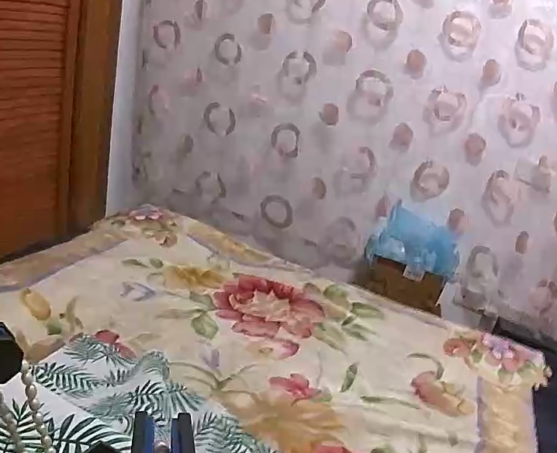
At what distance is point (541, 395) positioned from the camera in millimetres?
1036

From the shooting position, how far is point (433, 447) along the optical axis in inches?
31.46

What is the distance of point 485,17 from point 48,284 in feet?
6.029

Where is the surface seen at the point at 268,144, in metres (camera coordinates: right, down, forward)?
(-0.033, -0.360, 2.087)

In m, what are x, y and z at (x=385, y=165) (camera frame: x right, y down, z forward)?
(0.456, -0.260, 1.973)

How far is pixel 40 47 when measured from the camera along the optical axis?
3.487 feet

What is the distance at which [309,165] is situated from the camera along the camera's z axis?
2.057 metres

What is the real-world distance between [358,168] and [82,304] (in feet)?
4.477

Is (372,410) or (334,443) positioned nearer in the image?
(334,443)

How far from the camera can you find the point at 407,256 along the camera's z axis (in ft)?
6.150

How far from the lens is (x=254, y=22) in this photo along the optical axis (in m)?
1.964

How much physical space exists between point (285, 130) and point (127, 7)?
3.122ft

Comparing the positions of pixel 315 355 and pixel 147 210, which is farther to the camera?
pixel 147 210

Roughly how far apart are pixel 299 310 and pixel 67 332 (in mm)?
571

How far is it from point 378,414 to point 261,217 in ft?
4.587

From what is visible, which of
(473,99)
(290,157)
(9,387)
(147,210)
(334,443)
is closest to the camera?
(9,387)

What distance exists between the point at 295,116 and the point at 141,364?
58.35 inches

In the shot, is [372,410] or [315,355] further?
[315,355]

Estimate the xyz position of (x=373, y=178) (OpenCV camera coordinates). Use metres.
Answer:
(0.406, -0.209, 2.000)

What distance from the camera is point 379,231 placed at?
6.691ft

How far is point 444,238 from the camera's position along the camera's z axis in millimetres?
1897

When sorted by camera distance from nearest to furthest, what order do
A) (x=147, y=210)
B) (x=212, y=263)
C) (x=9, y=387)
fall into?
(x=9, y=387), (x=212, y=263), (x=147, y=210)

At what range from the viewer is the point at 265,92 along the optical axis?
2.032 metres
